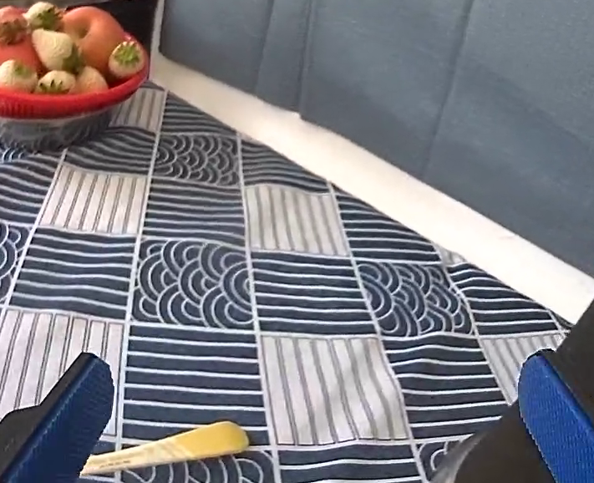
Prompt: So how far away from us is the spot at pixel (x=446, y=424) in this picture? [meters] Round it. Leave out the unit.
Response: 0.27

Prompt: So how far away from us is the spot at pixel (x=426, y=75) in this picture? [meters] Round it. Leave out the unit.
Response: 0.42

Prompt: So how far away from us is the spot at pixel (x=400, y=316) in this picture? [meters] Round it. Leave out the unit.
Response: 0.33

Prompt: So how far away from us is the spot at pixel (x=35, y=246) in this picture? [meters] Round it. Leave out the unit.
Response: 0.30

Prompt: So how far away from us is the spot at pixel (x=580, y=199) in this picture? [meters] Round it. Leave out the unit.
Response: 0.38

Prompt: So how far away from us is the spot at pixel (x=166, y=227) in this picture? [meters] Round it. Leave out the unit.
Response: 0.35

